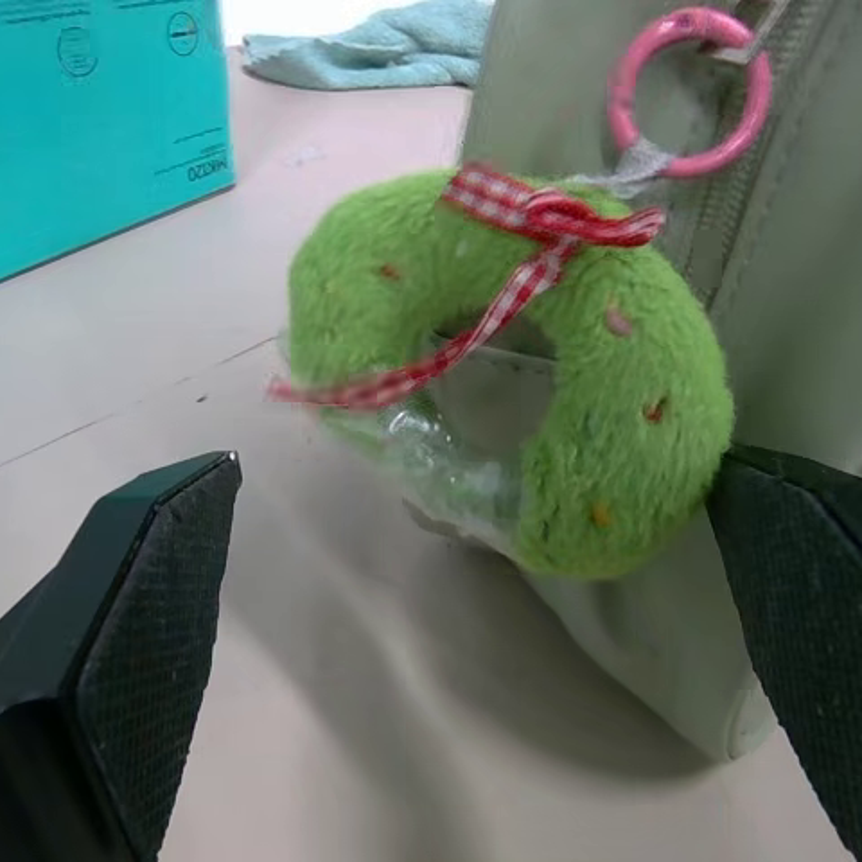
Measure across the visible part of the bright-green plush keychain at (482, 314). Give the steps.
Physical size ≈ 7.0 cm
Opposite edges: (331, 210), (714, 474)
Size in pixels = √((714 − 331)² + (474 − 210)²) = 465 px
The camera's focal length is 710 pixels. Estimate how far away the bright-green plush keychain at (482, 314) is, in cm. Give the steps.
Depth = focal length × physical size ÷ size in pixels = 710 × 7.0 ÷ 465 = 10.7 cm
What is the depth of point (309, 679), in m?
0.154
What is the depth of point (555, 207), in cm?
9.5
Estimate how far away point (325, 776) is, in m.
0.138
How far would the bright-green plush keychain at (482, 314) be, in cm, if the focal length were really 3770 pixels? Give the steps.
Depth = focal length × physical size ÷ size in pixels = 3770 × 7.0 ÷ 465 = 56.8 cm
